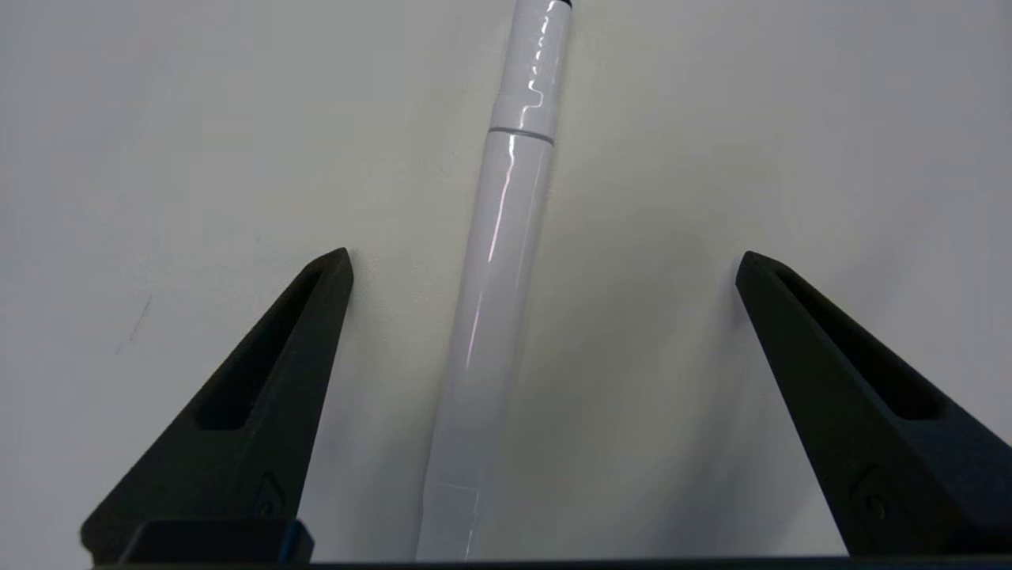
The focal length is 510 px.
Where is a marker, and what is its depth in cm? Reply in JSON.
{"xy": [494, 301], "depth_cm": 13.1}
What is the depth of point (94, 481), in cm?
12.9
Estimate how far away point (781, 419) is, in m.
0.14
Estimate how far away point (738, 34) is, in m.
0.13
